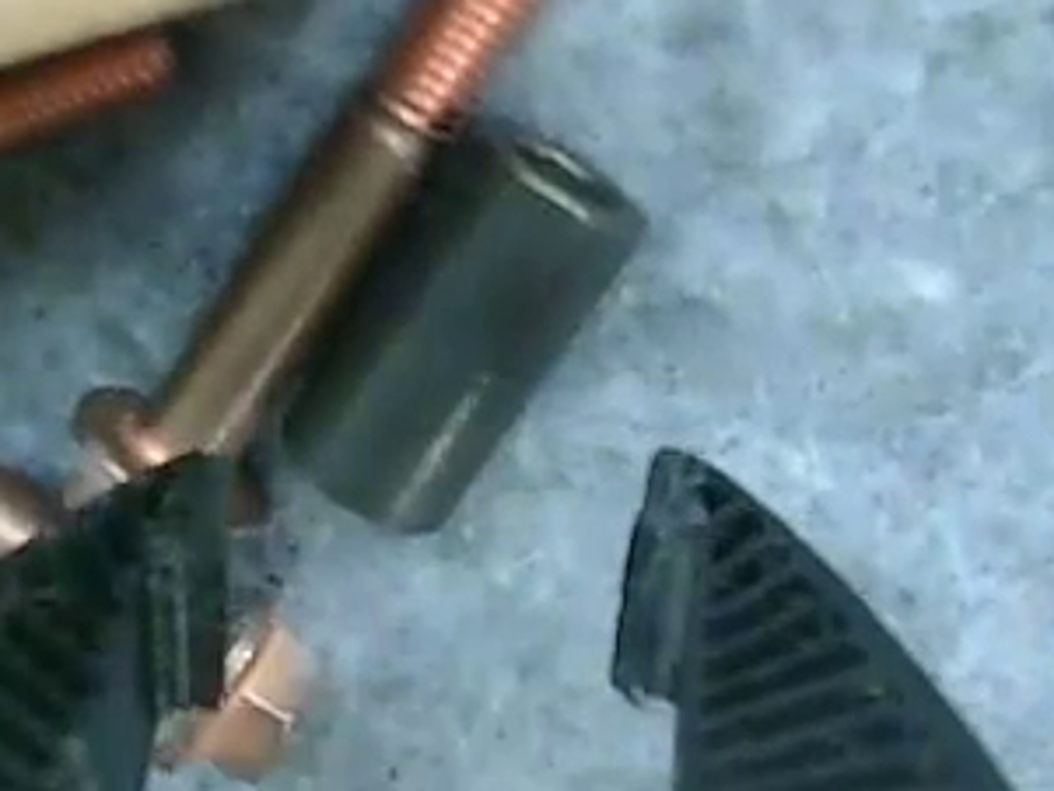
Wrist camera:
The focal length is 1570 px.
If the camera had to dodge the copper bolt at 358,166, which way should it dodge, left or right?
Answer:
right
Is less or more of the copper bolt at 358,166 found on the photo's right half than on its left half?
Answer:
less
